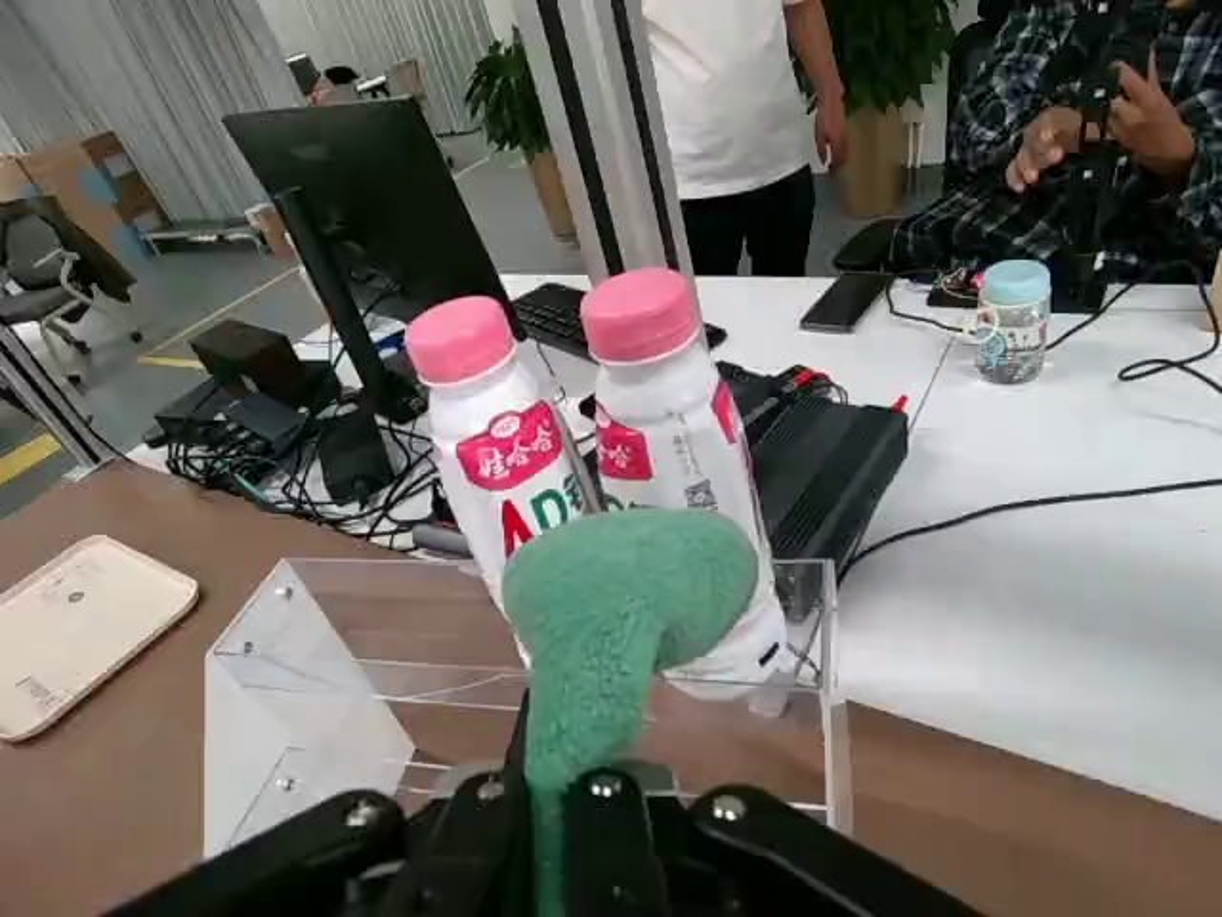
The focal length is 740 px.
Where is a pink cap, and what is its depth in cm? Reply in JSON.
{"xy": [638, 316], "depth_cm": 24.8}
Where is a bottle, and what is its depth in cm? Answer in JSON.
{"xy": [673, 440], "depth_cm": 26.7}
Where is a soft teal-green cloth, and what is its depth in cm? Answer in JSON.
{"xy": [617, 597], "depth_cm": 14.4}
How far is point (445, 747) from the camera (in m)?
0.594
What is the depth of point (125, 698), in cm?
73.1
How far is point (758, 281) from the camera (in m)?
1.153
